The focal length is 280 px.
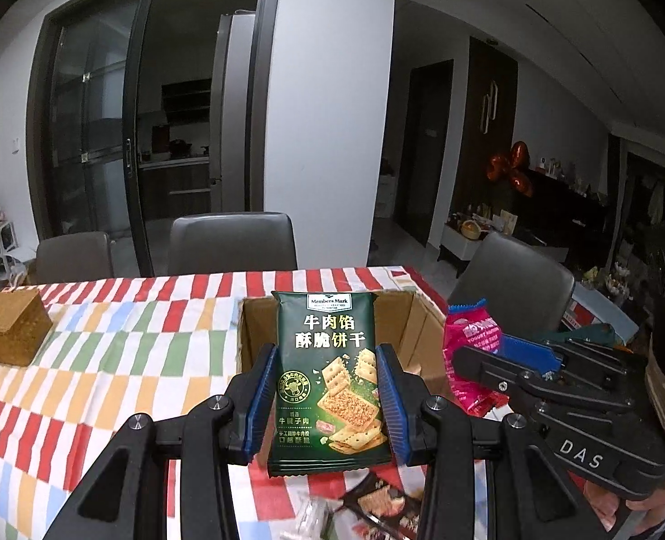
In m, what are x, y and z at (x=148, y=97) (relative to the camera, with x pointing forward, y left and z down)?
(2.402, 2.271, -2.184)

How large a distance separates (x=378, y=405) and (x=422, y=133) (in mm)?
3441

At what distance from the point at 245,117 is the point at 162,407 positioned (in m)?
1.353

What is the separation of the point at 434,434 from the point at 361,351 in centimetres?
5.5

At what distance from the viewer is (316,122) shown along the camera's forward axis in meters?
1.229

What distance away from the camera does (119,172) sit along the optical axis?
48.48 inches

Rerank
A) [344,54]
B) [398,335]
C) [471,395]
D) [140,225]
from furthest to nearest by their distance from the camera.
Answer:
[140,225], [344,54], [398,335], [471,395]

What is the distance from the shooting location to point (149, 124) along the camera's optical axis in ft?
8.867

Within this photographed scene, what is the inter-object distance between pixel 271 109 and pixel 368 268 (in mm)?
945

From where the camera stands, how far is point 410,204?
336.0 cm

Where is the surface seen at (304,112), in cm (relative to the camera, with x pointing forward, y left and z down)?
(119.1, 13.0, -76.3)

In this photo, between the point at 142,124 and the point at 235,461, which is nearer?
the point at 235,461

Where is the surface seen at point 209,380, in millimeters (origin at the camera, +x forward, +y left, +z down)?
(376, 190, 170)

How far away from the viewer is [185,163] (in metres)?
2.762

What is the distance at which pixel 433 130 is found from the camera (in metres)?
2.666

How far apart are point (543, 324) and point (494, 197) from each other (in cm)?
227.0

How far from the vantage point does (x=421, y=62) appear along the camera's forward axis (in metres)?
2.565

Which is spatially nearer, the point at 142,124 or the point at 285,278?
the point at 285,278

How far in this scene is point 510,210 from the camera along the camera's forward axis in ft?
7.892

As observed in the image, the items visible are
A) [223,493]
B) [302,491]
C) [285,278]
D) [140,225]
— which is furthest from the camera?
[140,225]

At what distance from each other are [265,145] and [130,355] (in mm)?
1138

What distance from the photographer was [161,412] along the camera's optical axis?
304 mm
